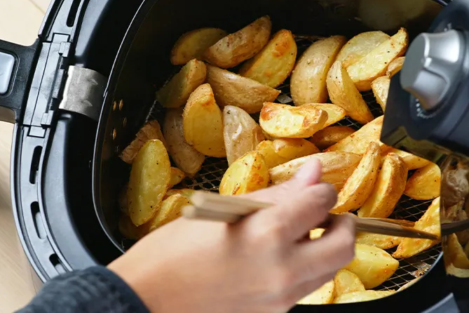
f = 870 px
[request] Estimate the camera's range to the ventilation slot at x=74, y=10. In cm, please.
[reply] Approximately 58.6 cm.
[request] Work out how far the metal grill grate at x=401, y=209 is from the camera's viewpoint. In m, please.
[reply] Its depth is about 0.599 m.
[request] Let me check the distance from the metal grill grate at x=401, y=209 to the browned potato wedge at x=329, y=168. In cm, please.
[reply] approx 6.4 cm
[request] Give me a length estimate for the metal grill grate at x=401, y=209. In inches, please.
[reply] Approximately 8.8 in.
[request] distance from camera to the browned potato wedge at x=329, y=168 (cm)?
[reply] 57.7 cm, roughly.
